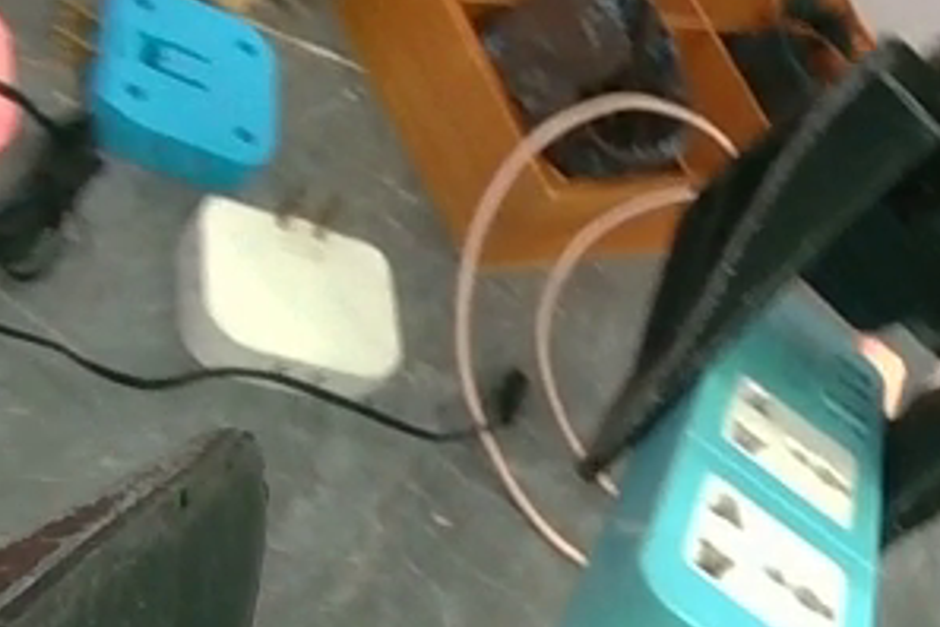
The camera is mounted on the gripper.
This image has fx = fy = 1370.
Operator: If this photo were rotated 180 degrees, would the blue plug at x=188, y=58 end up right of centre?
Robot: yes
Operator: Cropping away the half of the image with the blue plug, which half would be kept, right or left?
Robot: right
